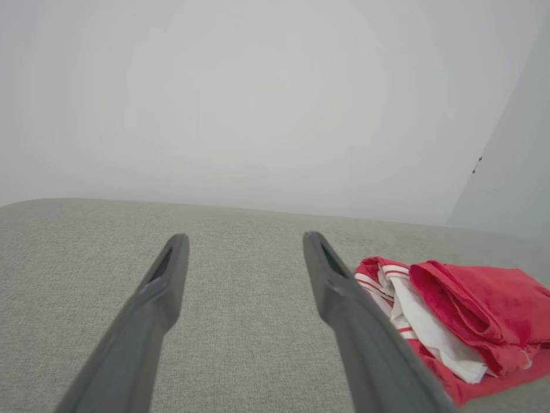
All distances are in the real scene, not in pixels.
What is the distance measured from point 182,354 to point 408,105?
0.667 metres

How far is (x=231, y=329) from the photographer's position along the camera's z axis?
26.7cm

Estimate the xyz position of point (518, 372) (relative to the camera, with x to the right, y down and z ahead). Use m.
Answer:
(0.224, 0.153, 0.278)

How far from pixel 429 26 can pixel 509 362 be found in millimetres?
603

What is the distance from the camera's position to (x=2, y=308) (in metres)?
0.245

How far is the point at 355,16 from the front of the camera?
1.773 ft

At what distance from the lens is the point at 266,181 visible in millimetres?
676

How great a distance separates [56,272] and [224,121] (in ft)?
1.342

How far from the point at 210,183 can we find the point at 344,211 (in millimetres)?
356

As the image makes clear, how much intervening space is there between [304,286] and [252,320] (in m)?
0.075

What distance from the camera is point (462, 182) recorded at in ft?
2.652

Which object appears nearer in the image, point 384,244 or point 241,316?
point 241,316

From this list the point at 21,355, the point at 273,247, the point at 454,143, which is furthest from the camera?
the point at 454,143

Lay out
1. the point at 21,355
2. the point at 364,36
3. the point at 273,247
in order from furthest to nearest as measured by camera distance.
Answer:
the point at 364,36
the point at 273,247
the point at 21,355

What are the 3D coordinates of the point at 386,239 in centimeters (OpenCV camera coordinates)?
(16.1, 4.8, 43.8)

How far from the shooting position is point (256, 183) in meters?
0.671

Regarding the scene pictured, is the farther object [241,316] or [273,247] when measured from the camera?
[273,247]

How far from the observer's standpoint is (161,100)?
0.536m

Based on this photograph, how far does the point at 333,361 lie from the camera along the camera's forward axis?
259 mm

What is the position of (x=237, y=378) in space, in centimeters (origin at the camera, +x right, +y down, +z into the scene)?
(-3.0, 13.8, 23.1)

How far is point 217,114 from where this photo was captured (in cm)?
57.6

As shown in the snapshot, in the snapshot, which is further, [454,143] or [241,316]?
[454,143]

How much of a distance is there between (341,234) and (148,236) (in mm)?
272
